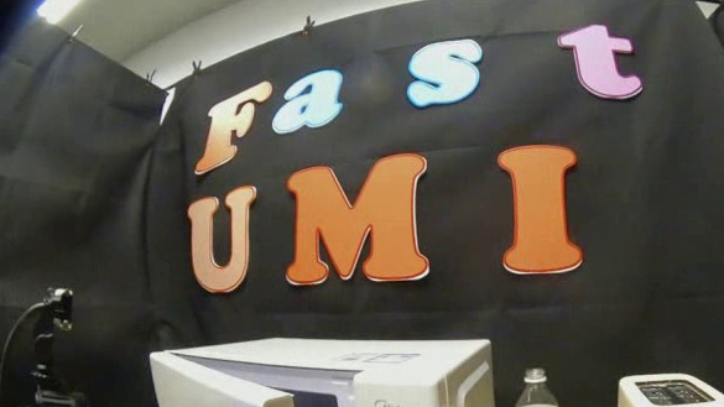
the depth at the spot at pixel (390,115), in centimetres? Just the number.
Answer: 95.3
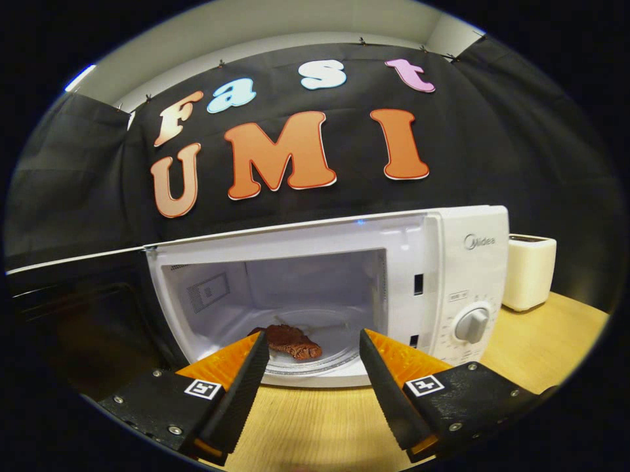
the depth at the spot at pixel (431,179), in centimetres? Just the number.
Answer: 57.9
